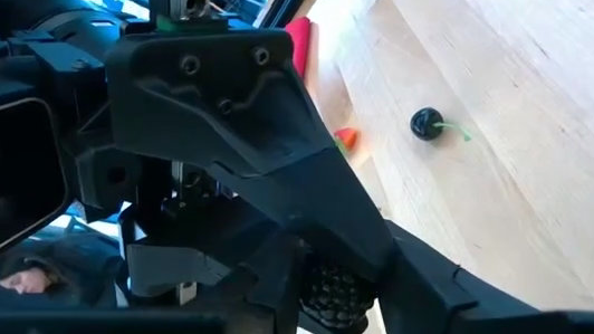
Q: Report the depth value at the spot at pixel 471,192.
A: Around 24.3 cm.
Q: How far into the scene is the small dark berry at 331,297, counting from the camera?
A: Around 9.2 cm.
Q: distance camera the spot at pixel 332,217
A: Around 9.1 cm.
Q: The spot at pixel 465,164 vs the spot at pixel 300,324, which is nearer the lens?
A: The spot at pixel 300,324.
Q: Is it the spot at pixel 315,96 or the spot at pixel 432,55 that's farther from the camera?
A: The spot at pixel 315,96.
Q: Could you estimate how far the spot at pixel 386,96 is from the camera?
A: Around 34.9 cm.
